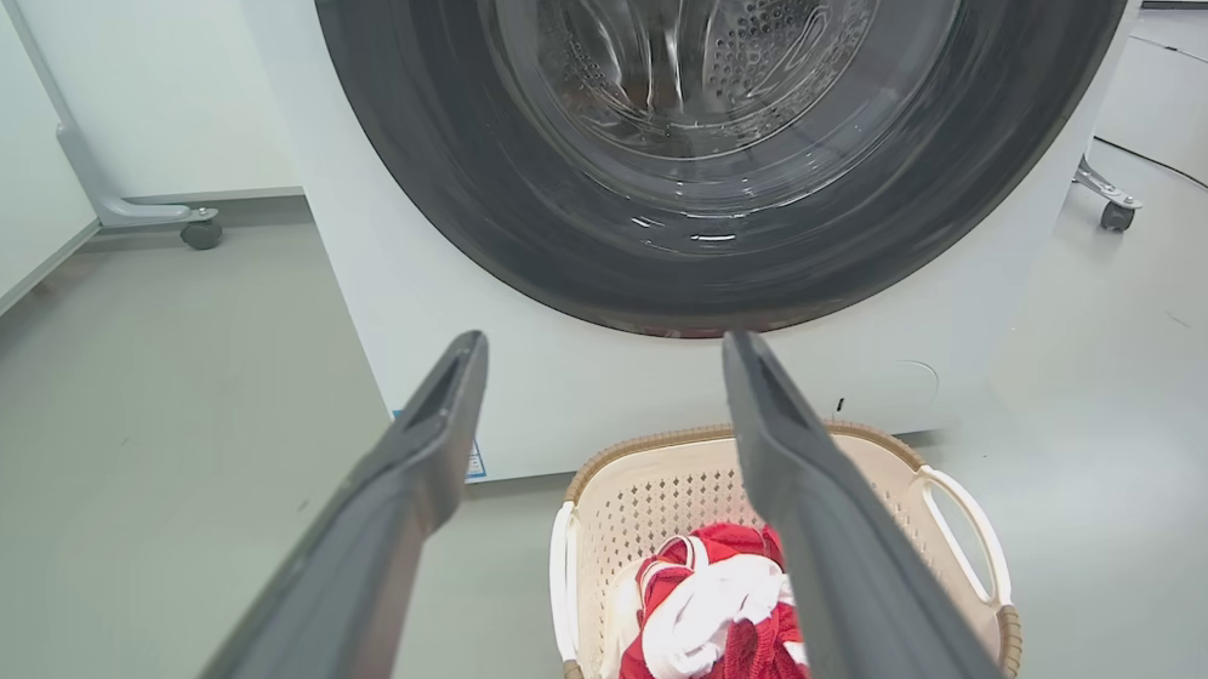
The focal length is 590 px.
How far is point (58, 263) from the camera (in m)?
1.12
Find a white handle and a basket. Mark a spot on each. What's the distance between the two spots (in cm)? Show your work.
White handle: pixel (559, 560), depth ~ 40.3 cm
Basket: pixel (656, 488), depth ~ 52.8 cm
Difference across the image ~ 8.0 cm
Depth difference = 52.8 - 40.3 = 12.5 cm
Distance = sqrt(difference across the image**2 + depth difference**2) = sqrt(8.0**2 + 12.5**2) = 14.8 cm
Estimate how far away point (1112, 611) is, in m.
0.53
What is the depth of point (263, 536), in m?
0.64
